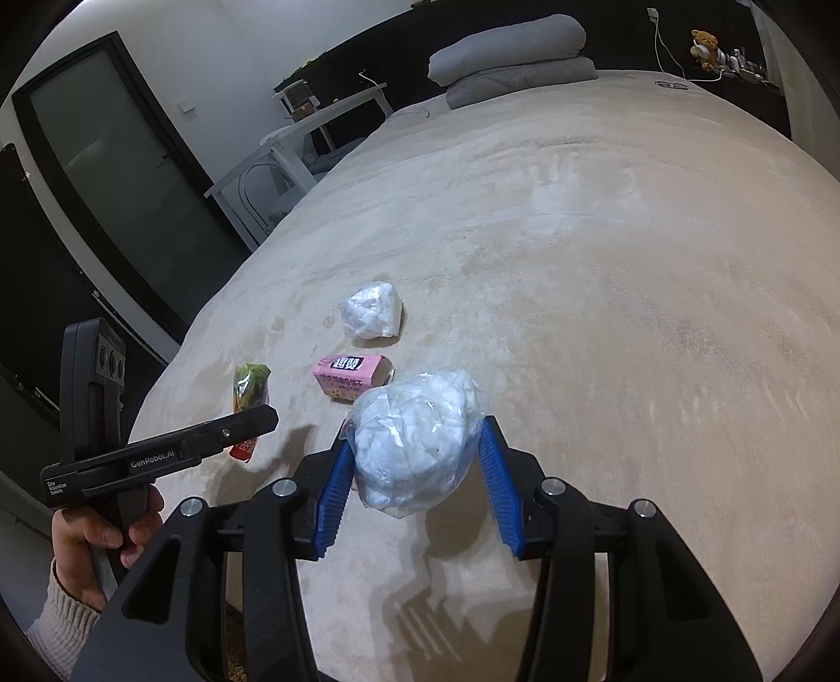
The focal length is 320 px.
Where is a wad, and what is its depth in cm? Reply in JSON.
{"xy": [373, 310], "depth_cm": 27.4}
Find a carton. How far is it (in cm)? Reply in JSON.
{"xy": [348, 378], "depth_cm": 24.1}
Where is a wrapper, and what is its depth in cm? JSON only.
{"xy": [249, 388], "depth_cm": 19.9}
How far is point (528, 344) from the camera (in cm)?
20.9
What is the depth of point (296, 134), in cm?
95.8
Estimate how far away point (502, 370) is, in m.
0.204
